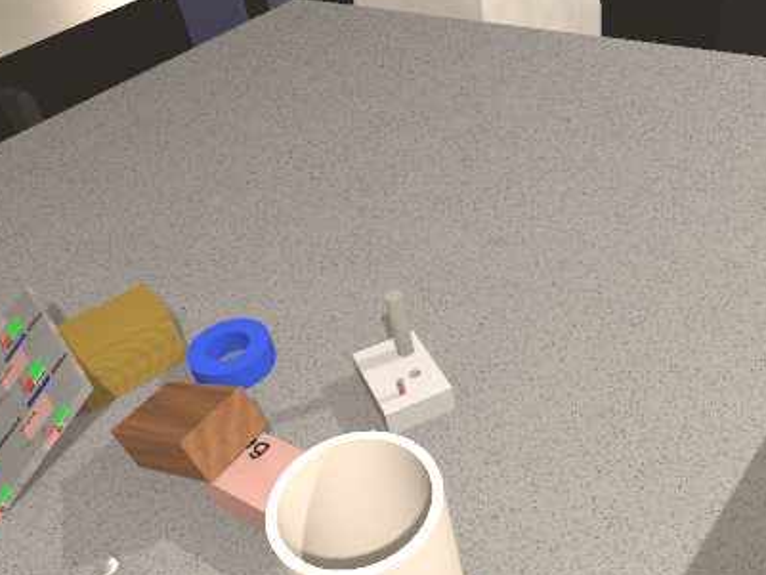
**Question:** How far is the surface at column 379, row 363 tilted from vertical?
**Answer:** approx. 90 deg

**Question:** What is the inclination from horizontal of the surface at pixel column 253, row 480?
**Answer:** approx. 0 deg

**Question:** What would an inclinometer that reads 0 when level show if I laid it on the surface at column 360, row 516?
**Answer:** approx. 90 deg

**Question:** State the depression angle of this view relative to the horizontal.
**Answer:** approx. 36 deg

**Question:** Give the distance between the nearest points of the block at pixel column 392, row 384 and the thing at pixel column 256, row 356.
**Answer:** approx. 0.067 meters

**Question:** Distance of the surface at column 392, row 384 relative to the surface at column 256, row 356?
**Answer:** approx. 0.110 meters

